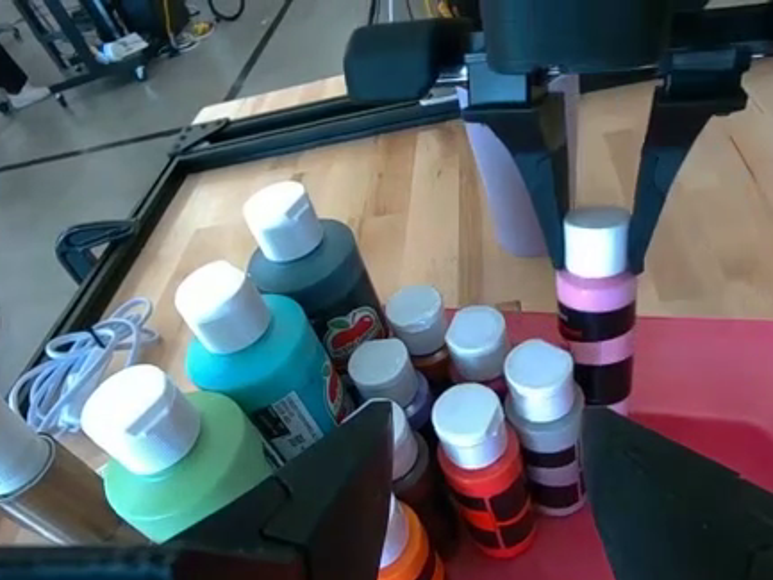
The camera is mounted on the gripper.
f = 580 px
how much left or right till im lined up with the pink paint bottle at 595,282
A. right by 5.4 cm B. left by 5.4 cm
A.
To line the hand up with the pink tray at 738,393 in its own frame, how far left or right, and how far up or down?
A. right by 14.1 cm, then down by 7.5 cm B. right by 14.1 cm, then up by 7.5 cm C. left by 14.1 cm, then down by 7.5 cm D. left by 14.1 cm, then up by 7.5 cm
A.
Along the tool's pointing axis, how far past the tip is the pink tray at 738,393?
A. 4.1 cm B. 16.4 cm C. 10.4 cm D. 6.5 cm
B.
